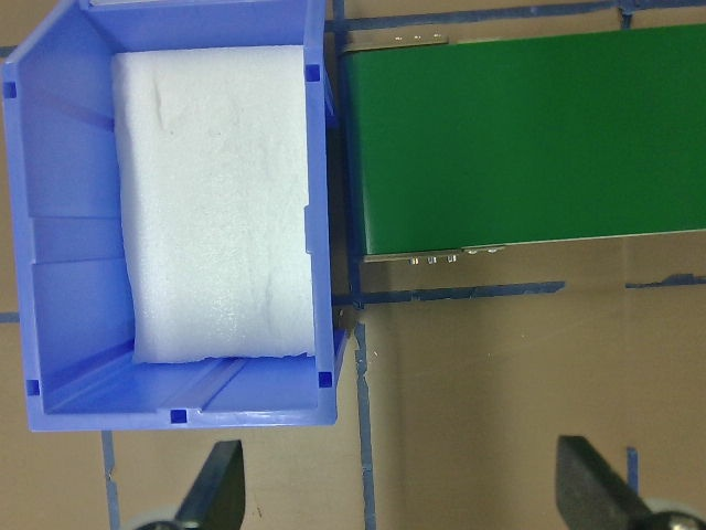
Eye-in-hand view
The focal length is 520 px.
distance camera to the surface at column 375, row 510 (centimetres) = 49.6
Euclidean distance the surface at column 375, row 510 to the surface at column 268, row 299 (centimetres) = 23.2
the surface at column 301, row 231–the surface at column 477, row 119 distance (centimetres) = 17.0
